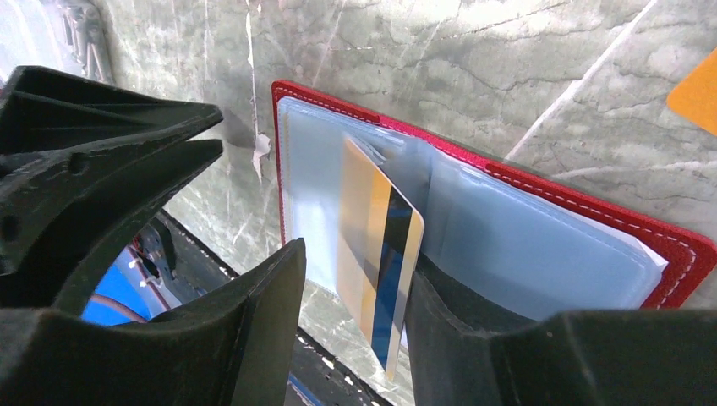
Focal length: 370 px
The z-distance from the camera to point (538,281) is 115 mm.
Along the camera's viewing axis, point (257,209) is 225 mm out.
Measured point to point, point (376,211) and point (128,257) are 495 mm apart.
